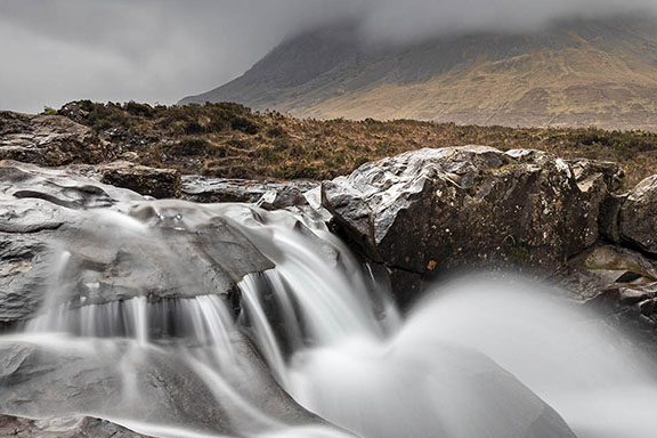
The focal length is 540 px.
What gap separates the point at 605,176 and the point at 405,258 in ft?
17.0

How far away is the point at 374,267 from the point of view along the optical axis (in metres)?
11.0

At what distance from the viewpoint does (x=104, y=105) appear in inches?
1217

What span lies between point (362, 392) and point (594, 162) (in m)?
8.13

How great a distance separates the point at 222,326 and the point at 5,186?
258 inches

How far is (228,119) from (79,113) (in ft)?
22.5

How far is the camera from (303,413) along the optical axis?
606cm

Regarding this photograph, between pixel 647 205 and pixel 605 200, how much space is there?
93 centimetres

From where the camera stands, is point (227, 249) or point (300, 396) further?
point (227, 249)

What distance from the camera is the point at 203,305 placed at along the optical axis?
7969 mm

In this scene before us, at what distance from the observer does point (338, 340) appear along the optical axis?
9270mm

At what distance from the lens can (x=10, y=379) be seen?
598 cm

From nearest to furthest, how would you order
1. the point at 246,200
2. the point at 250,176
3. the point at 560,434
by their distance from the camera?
the point at 560,434 → the point at 246,200 → the point at 250,176

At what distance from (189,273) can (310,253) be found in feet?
10.6

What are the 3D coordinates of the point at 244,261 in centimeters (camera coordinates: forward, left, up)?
(981, 134, -78)

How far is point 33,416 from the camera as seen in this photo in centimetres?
543

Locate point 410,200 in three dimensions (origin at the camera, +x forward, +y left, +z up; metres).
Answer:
(10.12, -1.61, 0.33)

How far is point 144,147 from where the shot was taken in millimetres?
25469

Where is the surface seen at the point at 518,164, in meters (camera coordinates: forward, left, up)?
(10.73, -3.98, 1.11)

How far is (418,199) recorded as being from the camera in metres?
10.1

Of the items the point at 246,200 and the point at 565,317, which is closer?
the point at 565,317

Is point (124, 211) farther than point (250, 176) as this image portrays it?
No

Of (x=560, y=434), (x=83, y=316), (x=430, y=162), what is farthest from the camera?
(x=430, y=162)
